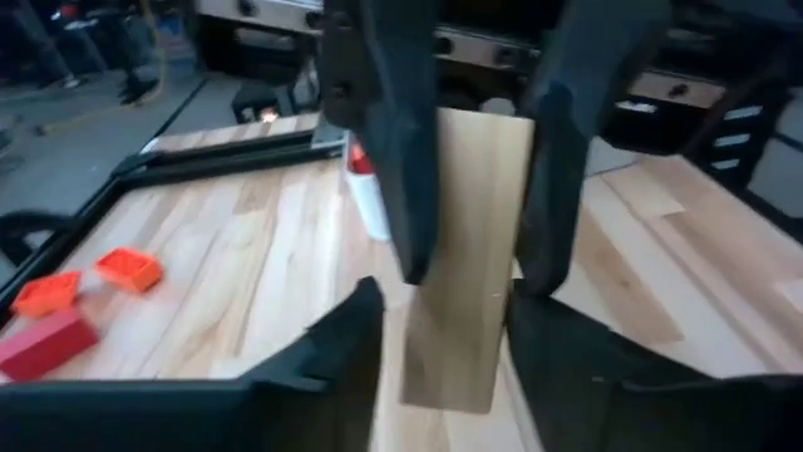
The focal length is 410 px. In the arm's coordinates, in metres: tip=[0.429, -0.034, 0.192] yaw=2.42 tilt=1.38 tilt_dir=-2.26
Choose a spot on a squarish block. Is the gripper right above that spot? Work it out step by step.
Squarish block: pixel (59, 337)
Going straight down, the gripper lands at: (442, 300)
Gap right in the image ≈ -0.318 m
Gap up in the image ≈ 0.153 m (measured in the arm's xy plane; from this camera angle, the point appears below the landing spot)
Image right, in the arm's axes = (cos(yaw), sin(yaw)) = (cos(2.42), sin(2.42)) = (-0.751, 0.661)
Image up, in the arm's axes = (-sin(yaw), cos(yaw)) = (-0.661, -0.751)
Move = gap right × image right + gap up × image up = -0.318 × (-0.751, 0.661) + 0.153 × (-0.661, -0.751) = (0.138, -0.325) m
Target = tip + move = (0.429, -0.034) + (0.138, -0.325) = (0.567, -0.359) m
Length of the move = √(0.138² + (-0.325)²) = 0.353 m
Lined up (within 0.02 m)? 0.353 ≥ 0.02, so no
